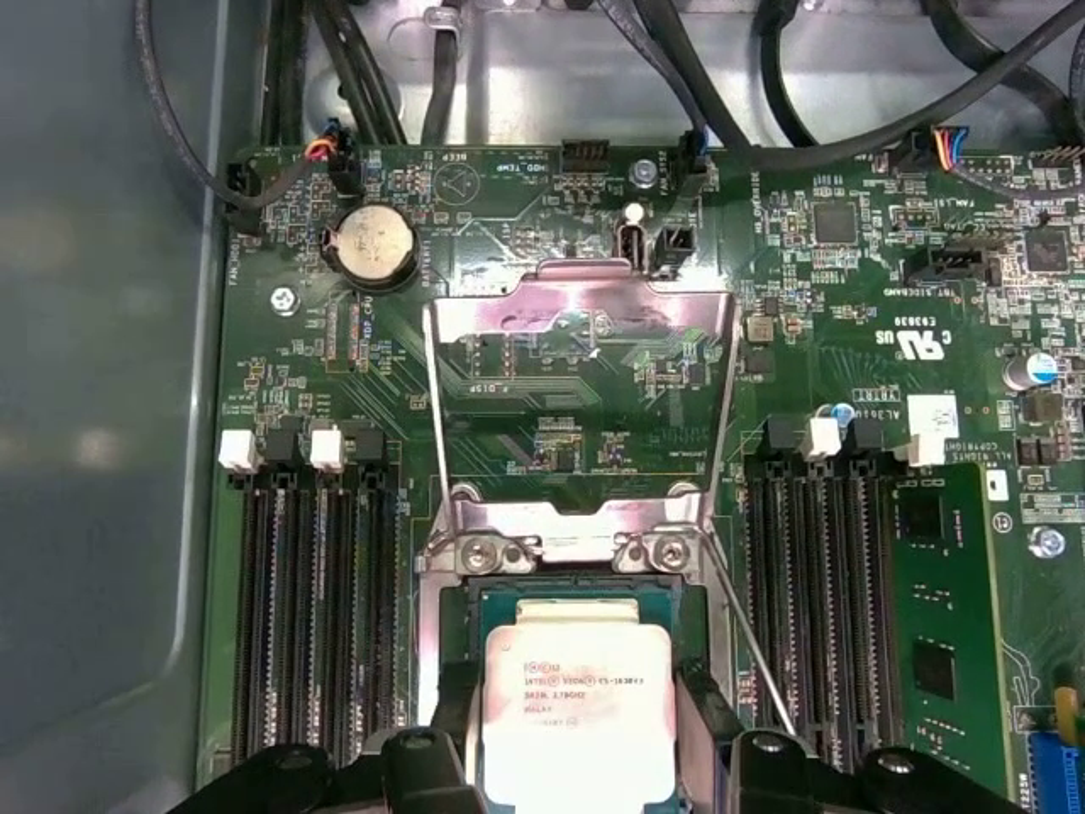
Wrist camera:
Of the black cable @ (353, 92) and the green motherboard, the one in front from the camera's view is the green motherboard.
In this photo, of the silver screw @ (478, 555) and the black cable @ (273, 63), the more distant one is the black cable.
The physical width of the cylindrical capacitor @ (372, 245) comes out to 0.9 in.
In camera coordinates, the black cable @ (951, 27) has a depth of 6.9 in.
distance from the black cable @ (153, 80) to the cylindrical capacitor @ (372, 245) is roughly 2.2 in
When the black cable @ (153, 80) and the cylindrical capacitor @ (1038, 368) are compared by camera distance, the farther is the cylindrical capacitor.
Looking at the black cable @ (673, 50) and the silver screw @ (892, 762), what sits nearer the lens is the silver screw.
